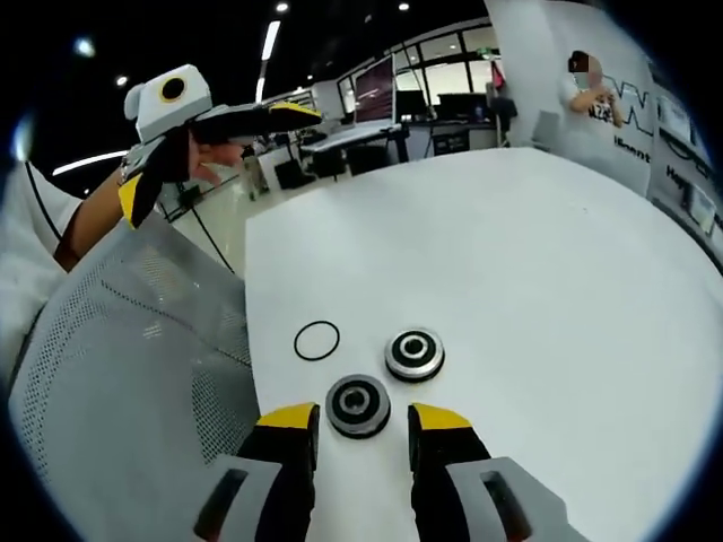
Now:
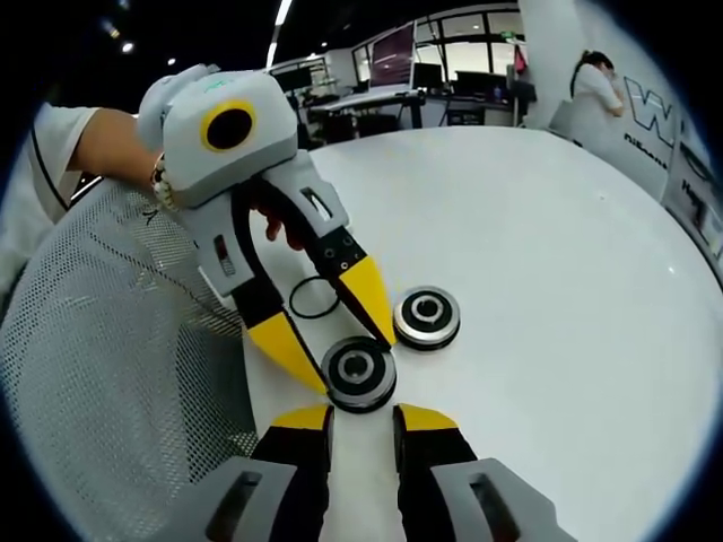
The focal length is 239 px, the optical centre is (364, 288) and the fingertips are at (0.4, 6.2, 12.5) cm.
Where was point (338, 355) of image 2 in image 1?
[339, 391]
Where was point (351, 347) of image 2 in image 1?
[350, 384]
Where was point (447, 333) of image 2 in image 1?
[434, 366]
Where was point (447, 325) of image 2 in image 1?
[433, 359]
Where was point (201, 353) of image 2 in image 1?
[214, 394]
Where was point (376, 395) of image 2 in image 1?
[373, 422]
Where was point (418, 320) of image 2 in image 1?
[406, 357]
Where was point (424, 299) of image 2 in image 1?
[410, 339]
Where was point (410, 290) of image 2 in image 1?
[399, 331]
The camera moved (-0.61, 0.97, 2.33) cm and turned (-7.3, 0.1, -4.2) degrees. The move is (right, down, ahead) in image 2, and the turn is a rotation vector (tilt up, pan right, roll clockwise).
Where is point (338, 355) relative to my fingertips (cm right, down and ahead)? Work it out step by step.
In image 1: (339, 391)
Lens distortion: small
With the camera's turn undone = (339, 391) rotated by (7.3, -0.1, 4.2) degrees = (334, 355)
Disparity in x = 334 - 338 = -4 px, too small to triangulate
Depth by eye: about 13.1 cm
Right of the camera = (x - centre x) * depth / focal length = (338 - 364) * 13.1 / 239 = -1.4 cm
Down from the camera = (y - centre y) * depth / focal length = (355 - 288) * 13.1 / 239 = 3.7 cm
Offset = (right, down, depth) - fingertips = (-1.4, 3.7, 13.1) - (0.4, 6.2, 12.5) = (-1.8, -2.5, 0.6) cm
Between the fingers? no
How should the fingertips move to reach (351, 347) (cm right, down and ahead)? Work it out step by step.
In image 1: (350, 384)
Lens distortion: small
With the camera's turn undone = (350, 384) rotated by (7.3, -0.1, 4.2) degrees = (345, 349)
Disparity in x = 345 - 351 = -6 px, too small to triangulate
Depth by eye: about 13.3 cm
Right of the camera = (x - centre x) * depth / focal length = (351 - 364) * 13.3 / 239 = -0.7 cm
Down from the camera = (y - centre y) * depth / focal length = (347 - 288) * 13.3 / 239 = 3.3 cm
Offset = (right, down, depth) - fingertips = (-0.7, 3.3, 13.3) - (0.4, 6.2, 12.5) = (-1.1, -2.9, 0.8) cm
Between the fingers? no
